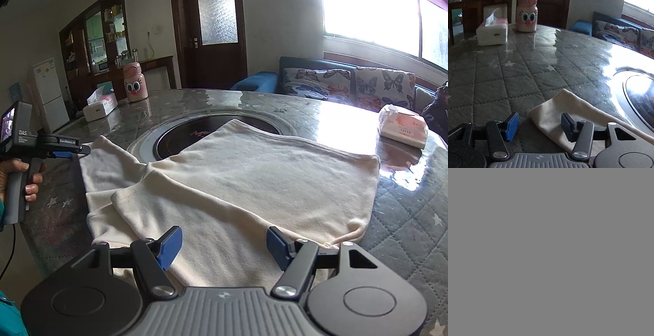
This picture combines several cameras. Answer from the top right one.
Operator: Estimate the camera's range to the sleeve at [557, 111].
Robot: Somewhere near 180 mm.
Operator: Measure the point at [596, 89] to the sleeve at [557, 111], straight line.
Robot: They're about 106 mm apart.
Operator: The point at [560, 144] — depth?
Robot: Looks like 145 mm.
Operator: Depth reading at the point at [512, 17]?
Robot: Depth: 2022 mm.
